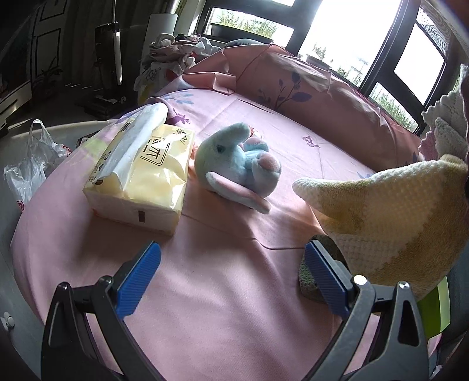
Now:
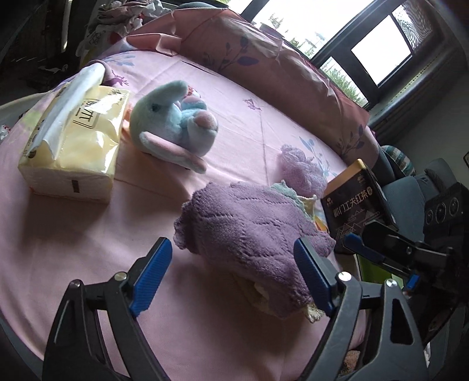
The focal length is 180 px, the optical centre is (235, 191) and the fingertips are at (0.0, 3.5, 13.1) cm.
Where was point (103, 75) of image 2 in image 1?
[166, 114]
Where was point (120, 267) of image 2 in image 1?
[177, 294]
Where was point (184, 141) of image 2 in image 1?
[249, 182]
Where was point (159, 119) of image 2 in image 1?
[224, 160]
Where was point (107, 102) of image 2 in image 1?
[173, 140]
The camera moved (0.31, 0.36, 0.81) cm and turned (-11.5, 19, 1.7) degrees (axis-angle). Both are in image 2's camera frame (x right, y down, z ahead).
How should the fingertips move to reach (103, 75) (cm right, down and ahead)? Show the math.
Match in image 1: (166, 114)
Lens distortion: too large to triangulate
Estimated depth ≈ 11.9 cm
Right of the camera ≈ -13.8 cm
Down from the camera ≈ -12.2 cm
Offset = (right, down, depth) - fingertips = (-13.8, -12.2, 11.9) - (0.0, 3.5, 13.1) = (-13.8, -15.7, -1.2) cm
Between the fingers? no
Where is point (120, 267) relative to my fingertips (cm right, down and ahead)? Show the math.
Match in image 1: (177, 294)
Lens distortion: too large to triangulate
Estimated depth ≈ 11.5 cm
Right of the camera ≈ -9.3 cm
Down from the camera ≈ 6.1 cm
Offset = (right, down, depth) - fingertips = (-9.3, 6.1, 11.5) - (0.0, 3.5, 13.1) = (-9.3, 2.6, -1.6) cm
Between the fingers? no
